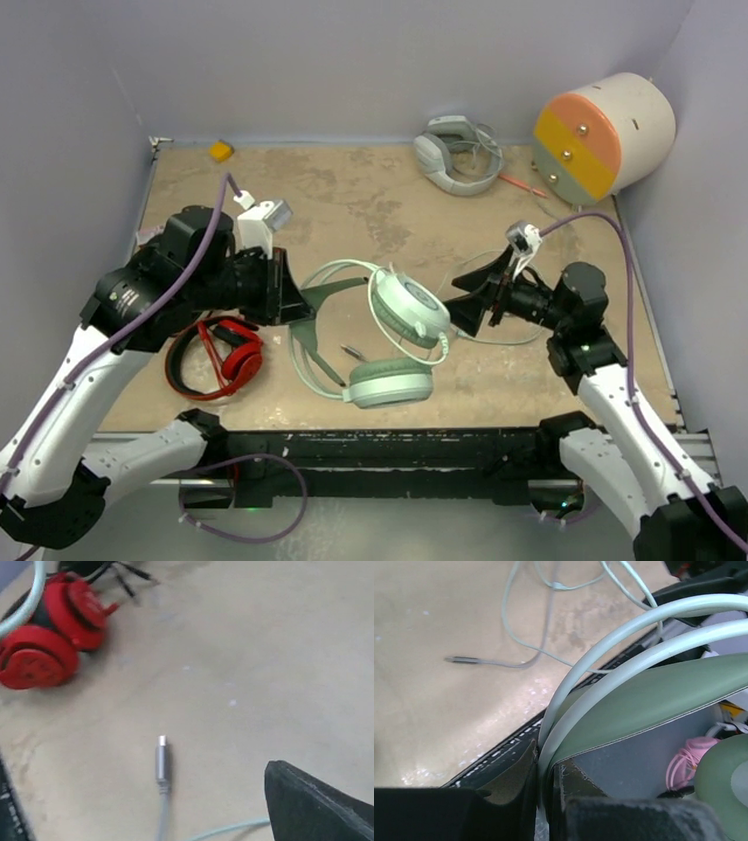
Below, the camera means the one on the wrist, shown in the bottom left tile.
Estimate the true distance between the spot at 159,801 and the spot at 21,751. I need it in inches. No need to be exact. 8in
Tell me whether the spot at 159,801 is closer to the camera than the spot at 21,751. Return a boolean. true
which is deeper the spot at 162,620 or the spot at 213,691 the spot at 162,620
